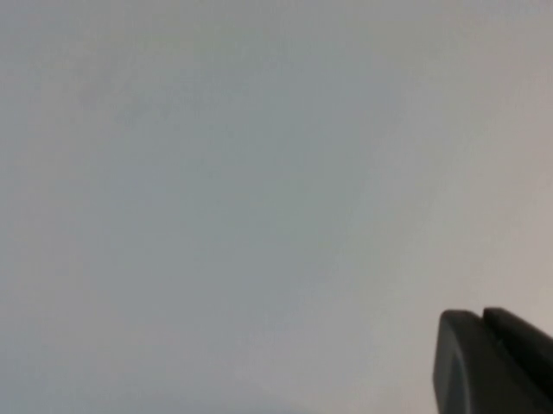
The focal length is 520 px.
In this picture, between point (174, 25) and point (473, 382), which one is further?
point (174, 25)

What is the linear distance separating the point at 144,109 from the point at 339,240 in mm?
147

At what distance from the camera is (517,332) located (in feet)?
0.320

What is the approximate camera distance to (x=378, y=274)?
0.351 m

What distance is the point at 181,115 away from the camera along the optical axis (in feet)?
1.032

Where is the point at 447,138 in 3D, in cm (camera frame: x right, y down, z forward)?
(10.9, -5.1, 33.1)

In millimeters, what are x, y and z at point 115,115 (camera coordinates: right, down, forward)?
(-94, -61, 312)

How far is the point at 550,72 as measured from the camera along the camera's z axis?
32.5cm

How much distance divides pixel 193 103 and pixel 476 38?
0.174 meters

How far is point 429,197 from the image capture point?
34.0 centimetres

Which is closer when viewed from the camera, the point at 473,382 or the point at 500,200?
the point at 473,382

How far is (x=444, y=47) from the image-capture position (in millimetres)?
316

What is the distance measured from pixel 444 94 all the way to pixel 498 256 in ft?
0.382

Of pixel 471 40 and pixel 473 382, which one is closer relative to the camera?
pixel 473 382

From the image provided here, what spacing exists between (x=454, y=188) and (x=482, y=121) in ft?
0.147

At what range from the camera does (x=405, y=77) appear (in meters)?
0.319

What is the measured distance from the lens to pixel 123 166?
320 mm

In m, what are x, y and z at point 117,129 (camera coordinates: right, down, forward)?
(-0.093, -0.053, 0.314)

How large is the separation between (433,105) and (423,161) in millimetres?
35

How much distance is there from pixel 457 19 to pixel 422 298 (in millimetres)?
179

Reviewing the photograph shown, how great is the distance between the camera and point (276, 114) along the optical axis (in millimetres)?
319
